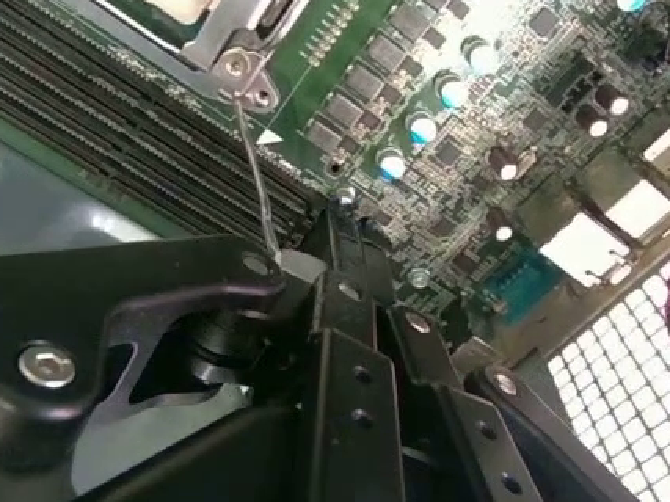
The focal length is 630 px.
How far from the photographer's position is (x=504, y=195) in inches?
8.35

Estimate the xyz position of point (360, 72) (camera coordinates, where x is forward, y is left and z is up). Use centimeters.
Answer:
(18.4, -0.7, 5.1)

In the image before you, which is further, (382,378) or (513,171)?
(513,171)

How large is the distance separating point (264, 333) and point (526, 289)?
0.135 meters

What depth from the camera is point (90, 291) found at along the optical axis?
0.082 m

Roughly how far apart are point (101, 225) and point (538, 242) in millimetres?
143

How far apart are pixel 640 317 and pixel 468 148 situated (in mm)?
72

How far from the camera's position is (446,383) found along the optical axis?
10.6 centimetres

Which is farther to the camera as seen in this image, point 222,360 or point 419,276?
point 419,276

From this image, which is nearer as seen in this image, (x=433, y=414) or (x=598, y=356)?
(x=433, y=414)

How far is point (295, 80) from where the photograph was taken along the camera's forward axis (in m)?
0.192

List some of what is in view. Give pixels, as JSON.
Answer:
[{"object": "thin wire locking lever", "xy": [254, 163]}]

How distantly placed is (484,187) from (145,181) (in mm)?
113

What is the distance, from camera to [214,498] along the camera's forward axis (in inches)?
2.64

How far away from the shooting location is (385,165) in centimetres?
19.8

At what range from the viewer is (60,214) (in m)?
0.202

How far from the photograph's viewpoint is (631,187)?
18.2cm

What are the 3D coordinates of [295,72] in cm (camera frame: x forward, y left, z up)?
(19.1, 1.2, 5.4)
